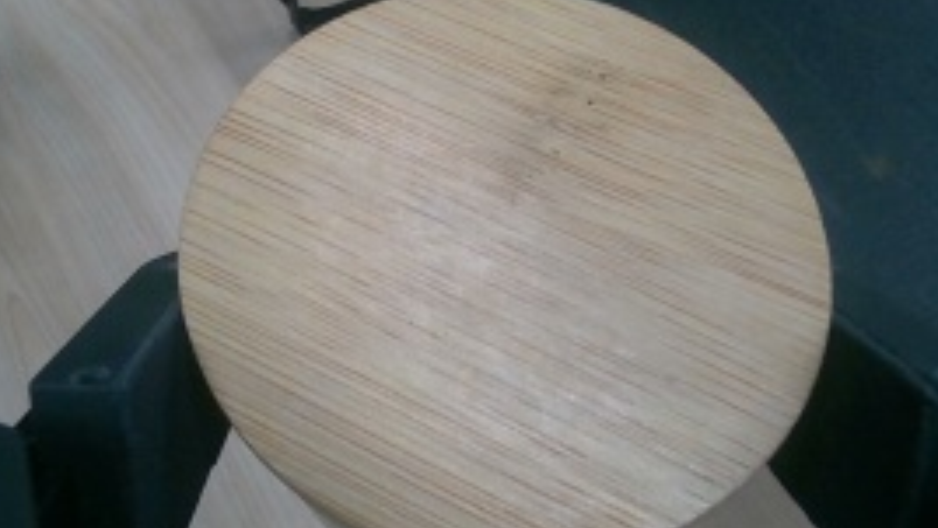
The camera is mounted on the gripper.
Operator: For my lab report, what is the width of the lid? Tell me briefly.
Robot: Around 6.5 centimeters across.
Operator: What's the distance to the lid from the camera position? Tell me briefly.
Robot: Somewhere near 7.7 centimeters.
